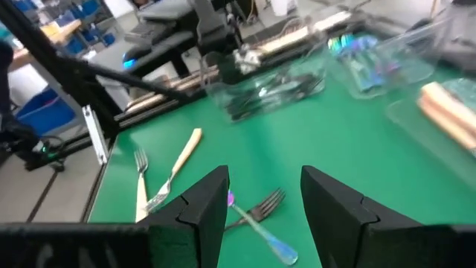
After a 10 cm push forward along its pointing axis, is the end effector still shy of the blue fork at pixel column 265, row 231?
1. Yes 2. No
1
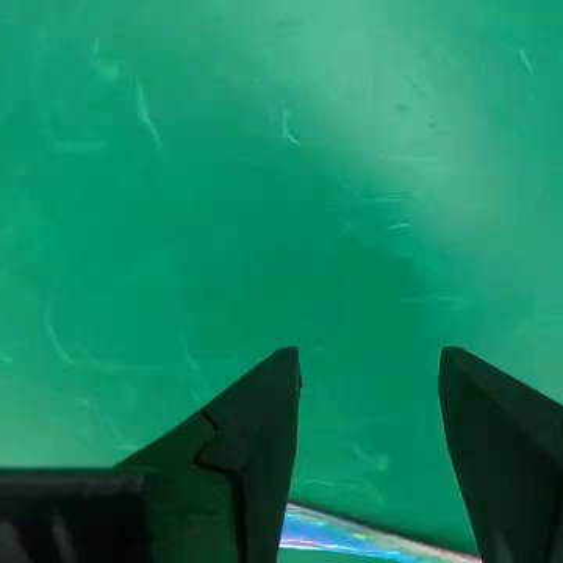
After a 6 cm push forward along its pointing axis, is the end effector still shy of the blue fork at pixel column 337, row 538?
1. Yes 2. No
2
